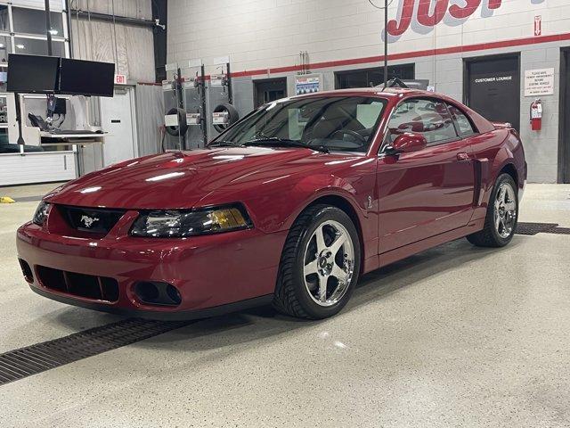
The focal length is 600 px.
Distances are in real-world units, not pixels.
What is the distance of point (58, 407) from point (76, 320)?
1.07 metres

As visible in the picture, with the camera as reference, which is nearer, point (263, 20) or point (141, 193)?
point (141, 193)

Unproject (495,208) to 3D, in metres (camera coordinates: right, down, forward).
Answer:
(1.50, -0.04, 4.30)

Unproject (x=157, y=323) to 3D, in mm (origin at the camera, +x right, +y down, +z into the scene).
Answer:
(-634, 541, 2998)

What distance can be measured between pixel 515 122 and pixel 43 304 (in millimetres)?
8303

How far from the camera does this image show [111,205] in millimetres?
2568

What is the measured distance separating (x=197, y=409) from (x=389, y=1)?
9976 mm

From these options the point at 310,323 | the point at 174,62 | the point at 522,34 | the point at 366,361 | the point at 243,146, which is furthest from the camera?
the point at 174,62

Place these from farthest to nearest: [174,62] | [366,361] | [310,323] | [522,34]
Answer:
[174,62]
[522,34]
[310,323]
[366,361]

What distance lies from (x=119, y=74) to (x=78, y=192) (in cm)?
1242

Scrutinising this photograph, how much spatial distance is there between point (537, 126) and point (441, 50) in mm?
2109

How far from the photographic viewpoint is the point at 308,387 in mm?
2199

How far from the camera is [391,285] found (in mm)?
3576

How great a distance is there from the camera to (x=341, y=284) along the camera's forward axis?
3.01 metres

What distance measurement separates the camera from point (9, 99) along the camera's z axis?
703 centimetres

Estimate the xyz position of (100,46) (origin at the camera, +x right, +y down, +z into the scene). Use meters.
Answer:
(-4.34, -3.92, 14.20)

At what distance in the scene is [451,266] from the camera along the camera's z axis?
13.2 feet

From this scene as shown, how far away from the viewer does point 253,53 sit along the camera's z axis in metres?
13.1

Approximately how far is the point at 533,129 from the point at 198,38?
8.20 m

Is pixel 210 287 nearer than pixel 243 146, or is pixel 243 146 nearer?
pixel 210 287

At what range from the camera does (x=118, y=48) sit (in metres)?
14.5

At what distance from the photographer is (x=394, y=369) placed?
2.35 meters
